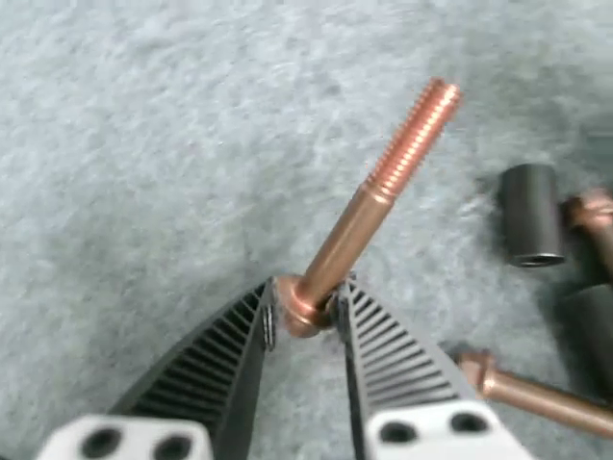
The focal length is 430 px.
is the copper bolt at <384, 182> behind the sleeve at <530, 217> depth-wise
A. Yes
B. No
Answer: B.
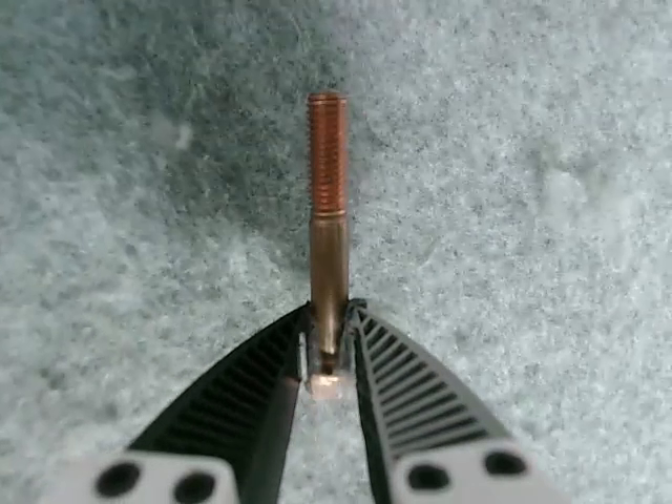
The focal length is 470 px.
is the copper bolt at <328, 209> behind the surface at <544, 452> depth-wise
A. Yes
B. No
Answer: B.
